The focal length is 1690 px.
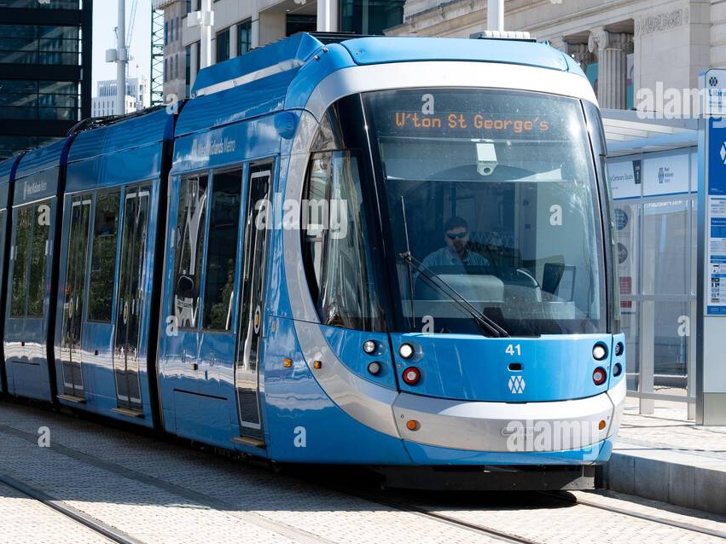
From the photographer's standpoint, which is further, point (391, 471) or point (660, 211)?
point (660, 211)

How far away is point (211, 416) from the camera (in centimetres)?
1387

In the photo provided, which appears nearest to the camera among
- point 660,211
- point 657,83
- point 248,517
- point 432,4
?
point 248,517

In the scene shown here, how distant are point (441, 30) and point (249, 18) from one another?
54.3ft

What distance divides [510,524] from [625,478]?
248 cm

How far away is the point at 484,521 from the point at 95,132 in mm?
8660

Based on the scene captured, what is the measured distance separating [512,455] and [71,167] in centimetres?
879

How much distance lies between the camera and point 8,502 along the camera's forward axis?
1175cm

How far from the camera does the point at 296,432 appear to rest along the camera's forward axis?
40.5 ft

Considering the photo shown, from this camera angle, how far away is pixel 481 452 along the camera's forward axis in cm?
1171

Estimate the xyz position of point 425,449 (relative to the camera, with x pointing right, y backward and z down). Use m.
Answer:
(0.43, -11.74, 1.23)

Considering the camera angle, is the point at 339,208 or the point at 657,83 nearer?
the point at 339,208

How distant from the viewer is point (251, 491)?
12.7m

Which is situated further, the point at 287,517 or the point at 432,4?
the point at 432,4

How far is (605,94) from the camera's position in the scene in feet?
105

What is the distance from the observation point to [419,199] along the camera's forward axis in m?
12.0

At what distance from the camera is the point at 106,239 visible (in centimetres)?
1733

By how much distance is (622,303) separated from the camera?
19250 millimetres

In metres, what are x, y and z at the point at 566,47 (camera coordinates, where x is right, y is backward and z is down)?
(4.01, -33.28, -4.42)

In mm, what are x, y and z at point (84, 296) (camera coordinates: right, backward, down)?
(-2977, -17906, 260)

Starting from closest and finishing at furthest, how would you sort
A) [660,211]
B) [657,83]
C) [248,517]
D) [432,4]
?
[248,517]
[660,211]
[657,83]
[432,4]

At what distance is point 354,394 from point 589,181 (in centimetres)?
237

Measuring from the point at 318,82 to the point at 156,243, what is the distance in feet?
12.5
